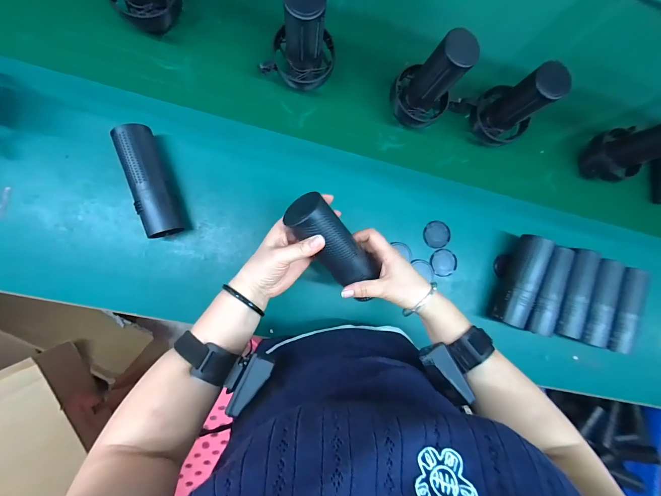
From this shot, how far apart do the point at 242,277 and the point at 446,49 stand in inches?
15.83

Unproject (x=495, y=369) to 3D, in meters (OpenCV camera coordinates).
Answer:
(0.187, 0.138, 0.337)

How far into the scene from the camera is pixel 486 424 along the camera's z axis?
20.4 cm

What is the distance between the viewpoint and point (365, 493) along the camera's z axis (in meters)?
0.16

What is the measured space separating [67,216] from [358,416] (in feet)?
1.74

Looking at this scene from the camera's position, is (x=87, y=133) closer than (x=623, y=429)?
Yes

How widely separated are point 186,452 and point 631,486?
1758mm

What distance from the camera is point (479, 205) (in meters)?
0.59

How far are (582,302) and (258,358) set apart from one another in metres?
0.58

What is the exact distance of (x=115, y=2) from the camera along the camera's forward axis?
44.5 centimetres

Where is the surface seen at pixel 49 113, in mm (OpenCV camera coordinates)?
(-443, -212, 468)

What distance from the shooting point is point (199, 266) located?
48.9cm

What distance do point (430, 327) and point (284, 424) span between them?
0.791 ft

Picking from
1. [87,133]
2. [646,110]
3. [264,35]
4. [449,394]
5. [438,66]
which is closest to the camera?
[449,394]

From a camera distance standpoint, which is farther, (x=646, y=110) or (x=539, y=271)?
(x=646, y=110)

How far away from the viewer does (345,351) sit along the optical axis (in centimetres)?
36.2

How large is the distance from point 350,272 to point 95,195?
42.2 cm

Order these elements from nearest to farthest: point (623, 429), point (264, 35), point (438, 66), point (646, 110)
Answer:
point (438, 66), point (264, 35), point (646, 110), point (623, 429)

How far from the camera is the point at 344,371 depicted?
312 millimetres

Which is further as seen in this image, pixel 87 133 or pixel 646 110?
pixel 646 110

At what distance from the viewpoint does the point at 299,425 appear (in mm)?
188

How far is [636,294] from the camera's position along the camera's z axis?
22.69 inches

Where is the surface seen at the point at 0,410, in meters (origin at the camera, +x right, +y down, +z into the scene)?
(-0.486, 0.238, 0.437)
